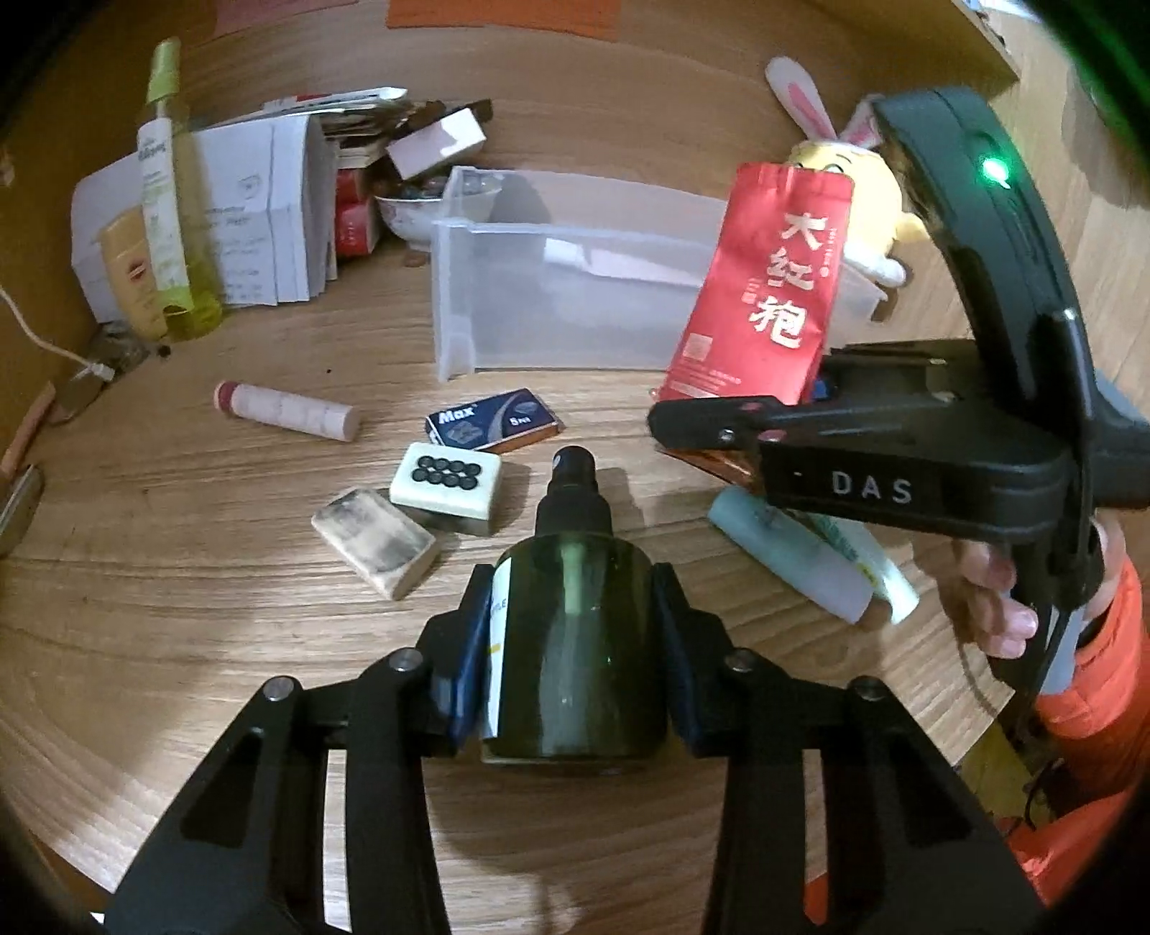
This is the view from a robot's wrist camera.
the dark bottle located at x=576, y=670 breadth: 3.5 cm
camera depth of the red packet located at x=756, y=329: 15.3 cm
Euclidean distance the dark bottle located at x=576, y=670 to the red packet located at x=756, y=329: 13.6 cm
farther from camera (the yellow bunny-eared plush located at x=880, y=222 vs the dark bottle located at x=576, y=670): The yellow bunny-eared plush
